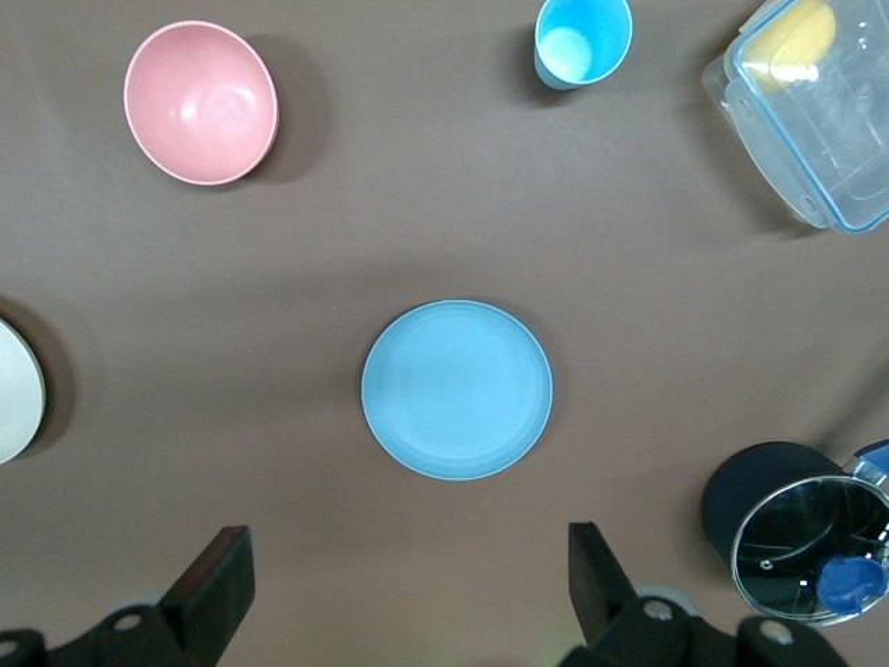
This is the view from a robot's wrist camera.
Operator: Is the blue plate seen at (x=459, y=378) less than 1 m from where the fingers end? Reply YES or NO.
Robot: YES.
